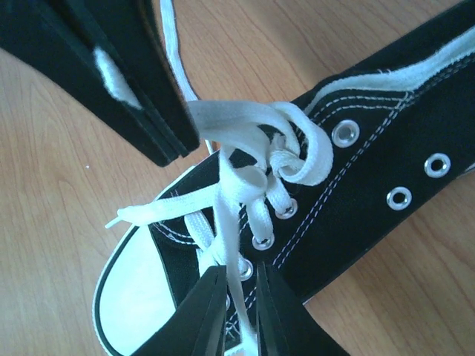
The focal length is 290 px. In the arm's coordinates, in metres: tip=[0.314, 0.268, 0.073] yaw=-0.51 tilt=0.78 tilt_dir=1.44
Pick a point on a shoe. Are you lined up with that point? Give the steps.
Shoe: at (312, 177)
Going straight down, the gripper lands at: (282, 271)
Error right in the picture ≈ 0.025 m
Error up in the picture ≈ 0.031 m
Picture right, in the arm's axes = (cos(yaw), sin(yaw)) = (cos(-0.51), sin(-0.51)) = (0.873, -0.488)
Picture up, in the arm's axes = (-sin(yaw), cos(yaw)) = (0.488, 0.873)
Move = error right · picture right + error up · picture up = 0.025 · (0.873, -0.488) + 0.031 · (0.488, 0.873) = (0.037, 0.015) m
Goal = tip + move = (0.314, 0.268) + (0.037, 0.015) = (0.351, 0.283) m
Length of the move = √(0.037² + 0.015²) = 0.040 m
Lined up (within 0.02 m)? 0.040 ≥ 0.02, so no
